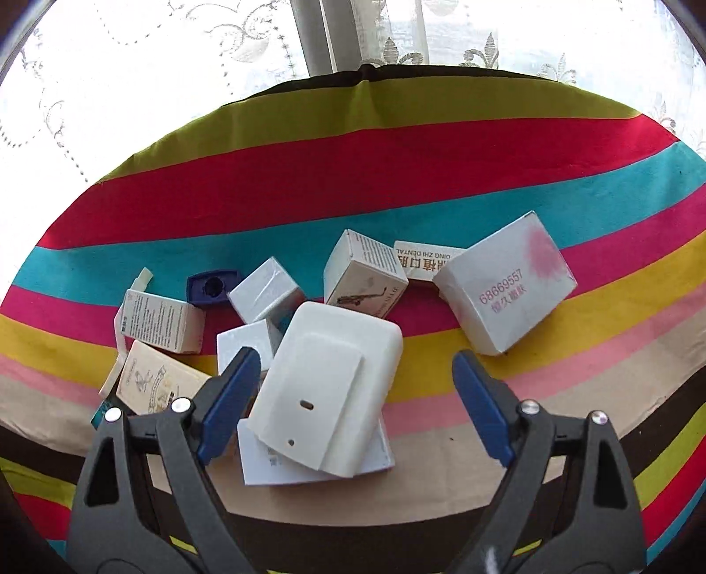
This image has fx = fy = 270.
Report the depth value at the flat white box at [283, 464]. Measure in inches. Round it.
Approximately 4 inches.
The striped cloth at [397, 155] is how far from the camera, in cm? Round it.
Roughly 19 centimetres.
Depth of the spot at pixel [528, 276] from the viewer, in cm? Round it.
Maybe 14 centimetres.
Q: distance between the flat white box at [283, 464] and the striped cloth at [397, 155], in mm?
Roughly 217 millimetres.
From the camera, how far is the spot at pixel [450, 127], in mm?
The spot at pixel [450, 127] sits about 185 millimetres away.
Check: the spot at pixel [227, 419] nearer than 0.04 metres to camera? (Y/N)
N
